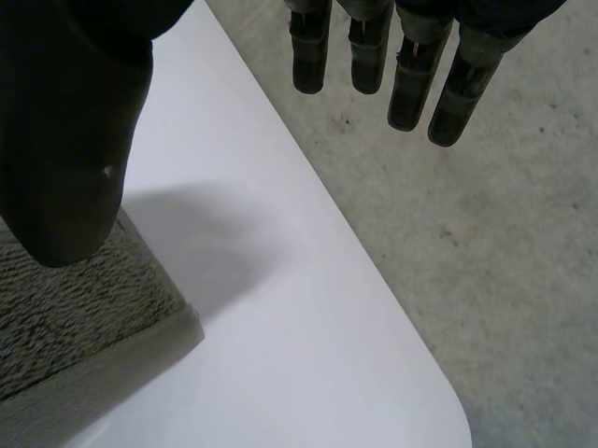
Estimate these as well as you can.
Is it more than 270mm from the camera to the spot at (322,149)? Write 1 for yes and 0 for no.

1

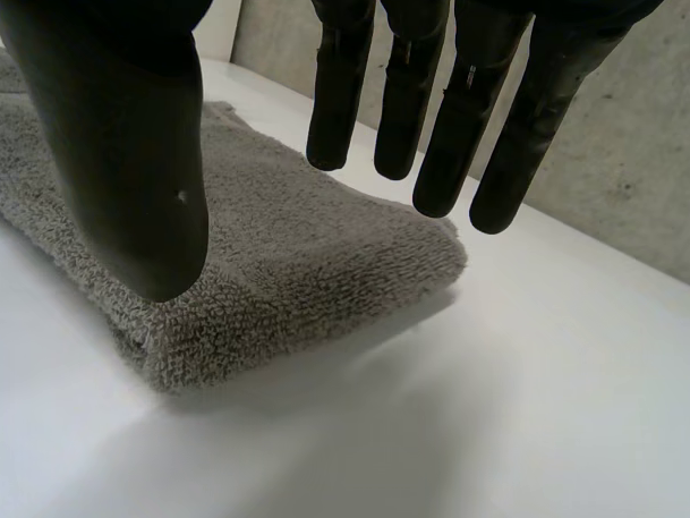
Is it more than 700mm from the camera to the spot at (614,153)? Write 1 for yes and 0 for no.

0

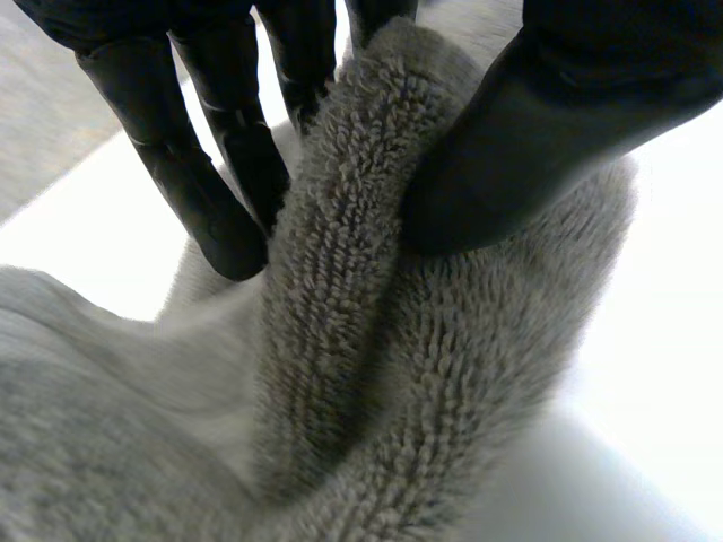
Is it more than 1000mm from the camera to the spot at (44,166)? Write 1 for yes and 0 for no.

0

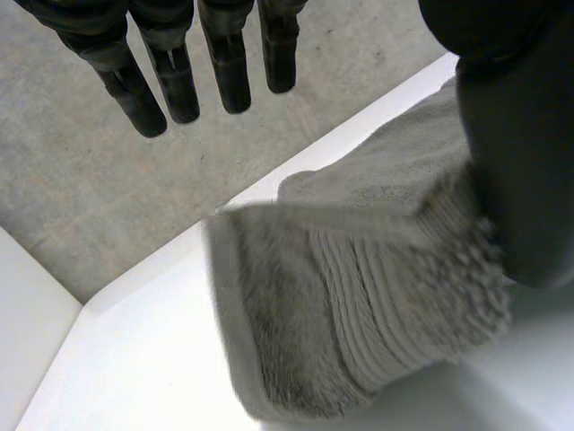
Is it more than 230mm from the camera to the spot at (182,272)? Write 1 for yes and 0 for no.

1

